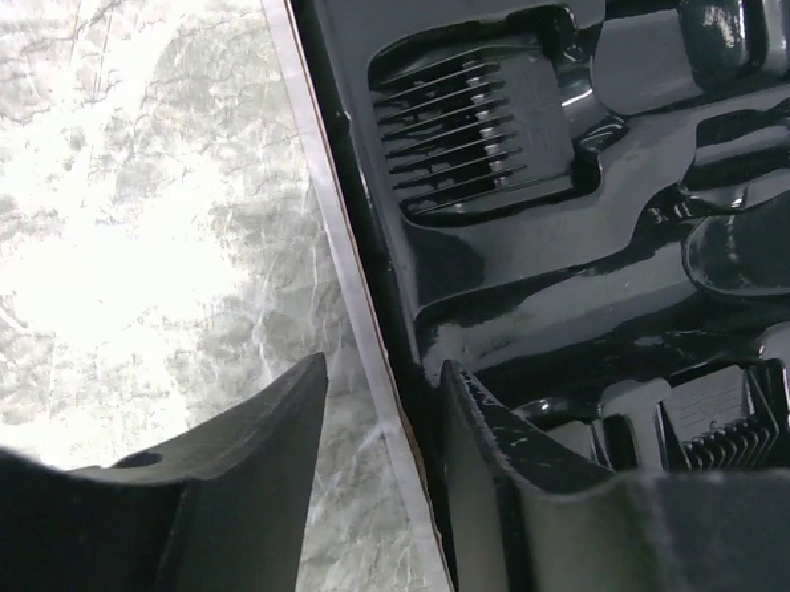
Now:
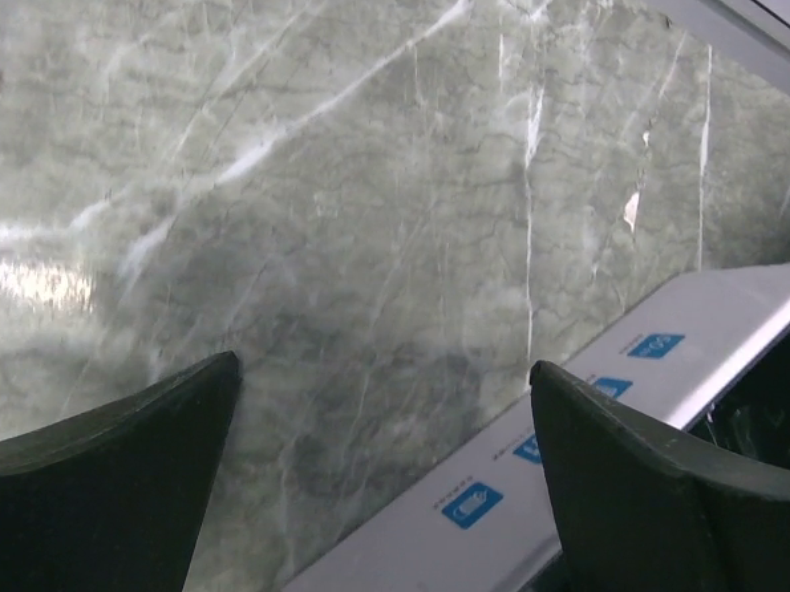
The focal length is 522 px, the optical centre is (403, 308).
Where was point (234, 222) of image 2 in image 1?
[143, 137]
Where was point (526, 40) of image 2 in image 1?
out of view
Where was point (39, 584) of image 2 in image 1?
on the gripper
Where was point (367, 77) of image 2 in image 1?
out of view
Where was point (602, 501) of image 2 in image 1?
on the gripper
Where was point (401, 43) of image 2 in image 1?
out of view
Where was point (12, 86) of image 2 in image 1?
out of view
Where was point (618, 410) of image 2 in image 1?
on the gripper
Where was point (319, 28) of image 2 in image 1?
out of view
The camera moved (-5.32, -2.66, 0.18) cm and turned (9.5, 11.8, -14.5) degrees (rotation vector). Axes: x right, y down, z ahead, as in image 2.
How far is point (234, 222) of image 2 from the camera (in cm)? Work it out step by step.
In image 1: (143, 137)
Lens distortion: small
Without the rotation = (143, 137) rotated by (-9.5, -11.8, 14.5) degrees = (58, 136)
Disparity in x = 58 - 234 = -176 px
Pixels from centre = 58 - 403 = -345 px
Depth = (focal length * move right - pixels from centre * move ahead) / disparity = (522 * (-5.32) - (-345) * 0.18) / (-176) = (-2777.04 - (-62.1)) / (-176) = -2714.94 / (-176) = 15.4 cm
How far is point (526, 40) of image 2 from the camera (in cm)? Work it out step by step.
In image 1: out of view, so can't triangulate
Estimated depth ≈ 19.6 cm
